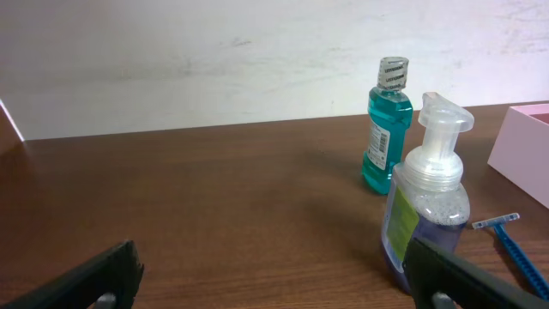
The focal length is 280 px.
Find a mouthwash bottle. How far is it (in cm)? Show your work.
Pixel: (387, 129)
Edge pixels: (382, 194), (395, 56)
Size in the image = √((395 − 382)² + (194 − 56)²) = 139 px
True size ≈ 17.9 cm
Distance from the camera = focal length × true size ÷ size in the image = 280 × 17.9 ÷ 139 = 36.1 cm
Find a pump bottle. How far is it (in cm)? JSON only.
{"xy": [429, 206], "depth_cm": 22.0}
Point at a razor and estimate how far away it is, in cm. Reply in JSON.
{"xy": [515, 249], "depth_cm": 28.7}
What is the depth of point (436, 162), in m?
0.224
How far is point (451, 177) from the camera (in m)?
0.219
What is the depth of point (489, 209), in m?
0.348
